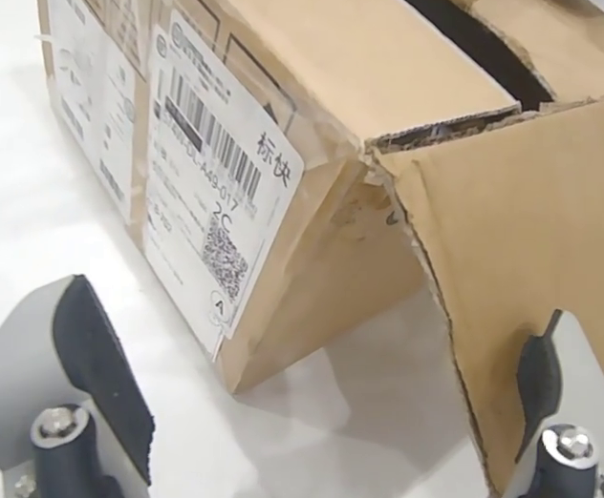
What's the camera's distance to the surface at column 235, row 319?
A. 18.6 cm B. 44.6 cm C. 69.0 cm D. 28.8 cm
A
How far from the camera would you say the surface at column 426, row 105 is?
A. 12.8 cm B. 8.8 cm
A
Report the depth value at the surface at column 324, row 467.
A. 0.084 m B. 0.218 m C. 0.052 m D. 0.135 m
B
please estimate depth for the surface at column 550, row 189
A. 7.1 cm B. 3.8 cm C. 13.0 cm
C
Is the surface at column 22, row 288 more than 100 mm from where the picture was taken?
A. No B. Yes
B
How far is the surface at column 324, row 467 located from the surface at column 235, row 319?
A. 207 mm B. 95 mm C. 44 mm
B
